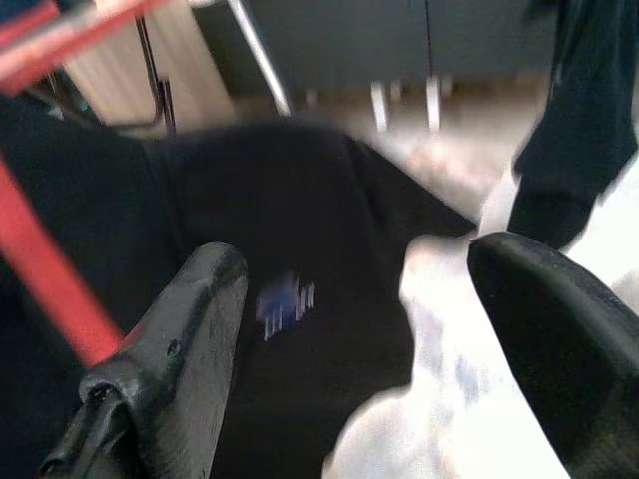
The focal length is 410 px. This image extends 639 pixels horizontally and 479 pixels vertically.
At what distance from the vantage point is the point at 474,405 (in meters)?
0.800

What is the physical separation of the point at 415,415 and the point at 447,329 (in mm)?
206

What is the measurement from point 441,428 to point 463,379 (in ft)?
0.362

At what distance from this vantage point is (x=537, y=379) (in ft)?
0.252

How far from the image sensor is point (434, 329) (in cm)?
92.5

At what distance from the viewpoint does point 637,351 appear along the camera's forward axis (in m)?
0.058

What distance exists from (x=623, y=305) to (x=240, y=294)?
73mm

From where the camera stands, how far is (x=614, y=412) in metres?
0.060

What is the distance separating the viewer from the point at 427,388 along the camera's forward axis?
84.2cm

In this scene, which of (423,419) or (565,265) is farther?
(423,419)

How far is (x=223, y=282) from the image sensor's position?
0.239ft

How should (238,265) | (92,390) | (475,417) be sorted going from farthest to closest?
(475,417) → (238,265) → (92,390)

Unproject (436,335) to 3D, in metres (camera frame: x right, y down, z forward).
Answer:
(0.266, 0.226, 0.914)

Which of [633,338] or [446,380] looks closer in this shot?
[633,338]

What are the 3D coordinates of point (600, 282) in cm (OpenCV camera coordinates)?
(5.2, 0.9, 7.4)

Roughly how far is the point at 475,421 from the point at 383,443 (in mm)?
184

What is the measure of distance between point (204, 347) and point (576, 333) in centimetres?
6.4

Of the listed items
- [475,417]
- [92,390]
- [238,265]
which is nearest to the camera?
[92,390]

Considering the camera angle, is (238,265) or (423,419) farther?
(423,419)

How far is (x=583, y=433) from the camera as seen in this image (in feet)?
0.218

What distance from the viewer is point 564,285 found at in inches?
2.81

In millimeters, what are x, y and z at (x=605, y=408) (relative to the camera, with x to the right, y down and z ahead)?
(44, 26, 61)

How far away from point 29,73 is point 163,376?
53.8cm
